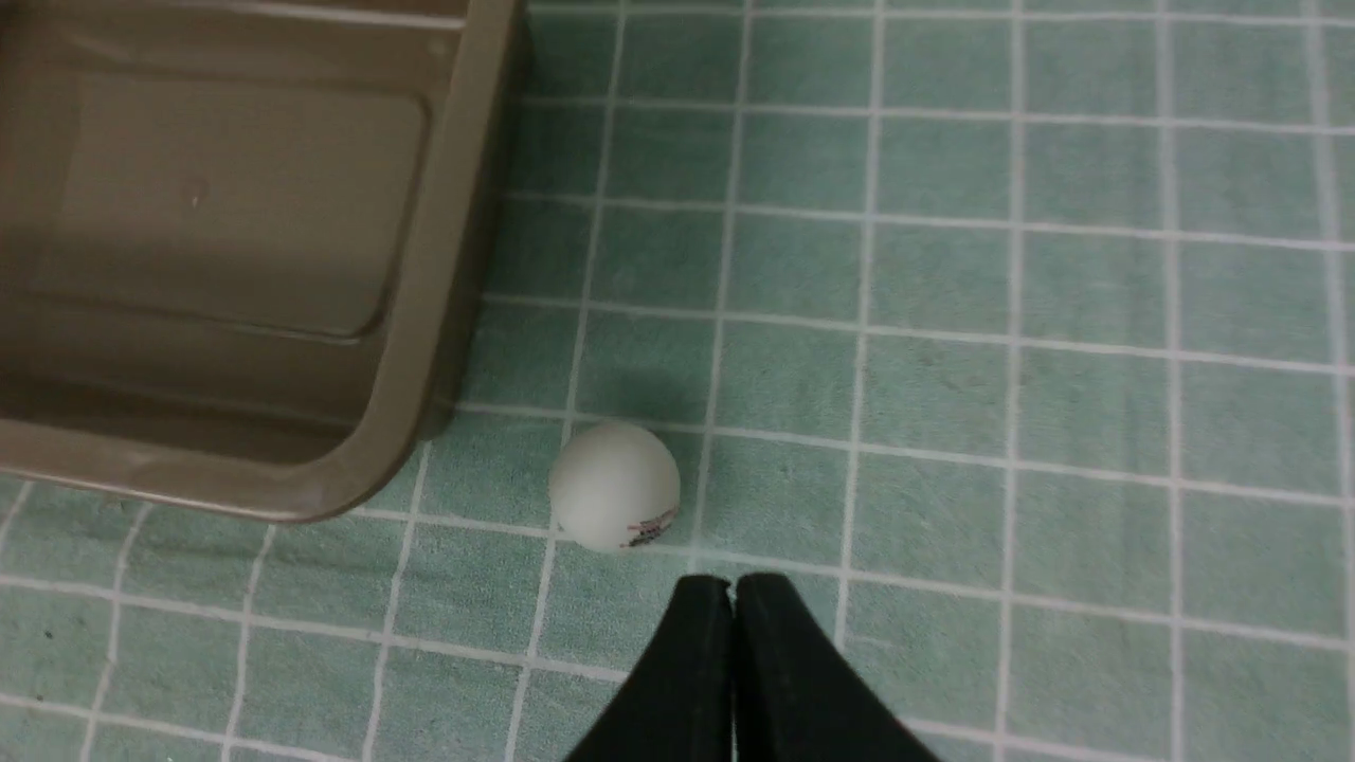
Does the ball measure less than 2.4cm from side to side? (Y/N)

N

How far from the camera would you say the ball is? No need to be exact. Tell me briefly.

Roughly 28cm from the viewpoint.

